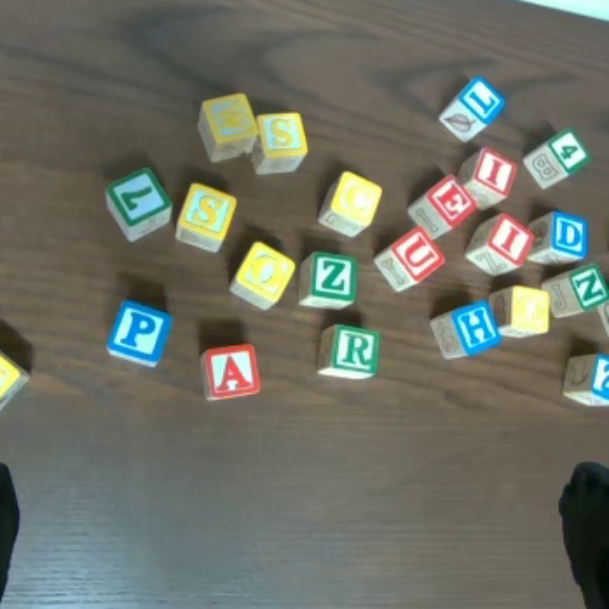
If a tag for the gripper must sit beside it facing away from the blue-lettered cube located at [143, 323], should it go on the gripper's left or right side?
right
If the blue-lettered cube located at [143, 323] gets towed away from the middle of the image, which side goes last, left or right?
right
